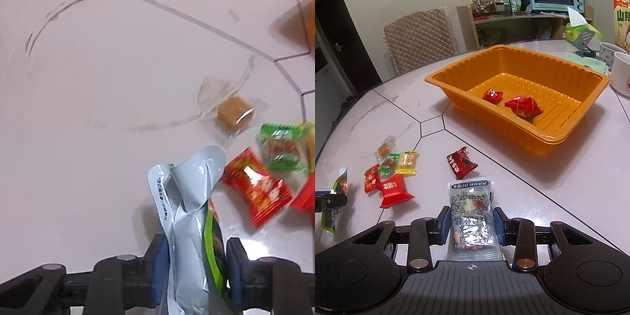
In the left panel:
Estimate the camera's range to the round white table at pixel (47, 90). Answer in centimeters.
27cm
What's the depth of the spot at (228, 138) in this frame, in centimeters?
24cm
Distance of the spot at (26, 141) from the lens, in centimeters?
25cm
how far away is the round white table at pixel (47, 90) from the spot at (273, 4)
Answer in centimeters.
26cm
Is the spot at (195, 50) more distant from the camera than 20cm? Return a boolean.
true
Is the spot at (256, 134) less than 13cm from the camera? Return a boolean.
false
